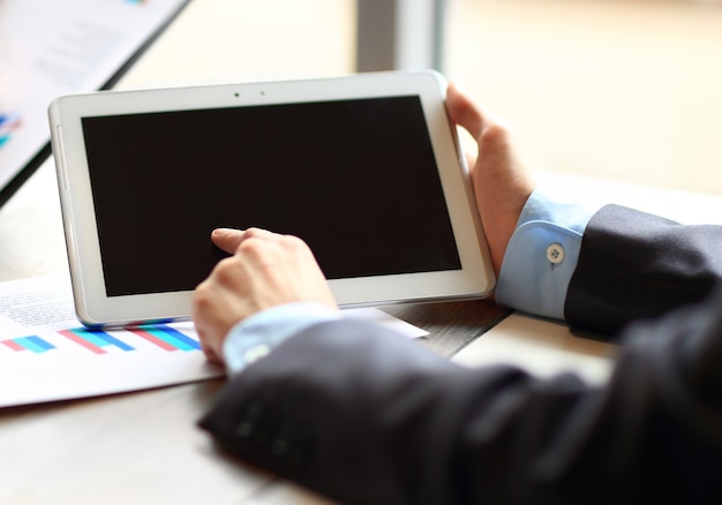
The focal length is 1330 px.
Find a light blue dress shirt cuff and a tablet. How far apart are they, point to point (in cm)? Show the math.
Light blue dress shirt cuff: at (542, 256), depth ≈ 81.0 cm
Tablet: at (264, 179), depth ≈ 80.4 cm
Difference in the image plane ≈ 17.5 cm
Depth difference = 81.0 − 80.4 = 0.6 cm
Straight-line distance = √(difference in the image plane² + depth difference²) = √(17.5² + 0.6²) = 17.5 cm
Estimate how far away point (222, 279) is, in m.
0.719
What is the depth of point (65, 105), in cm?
81.1
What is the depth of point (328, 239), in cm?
79.7
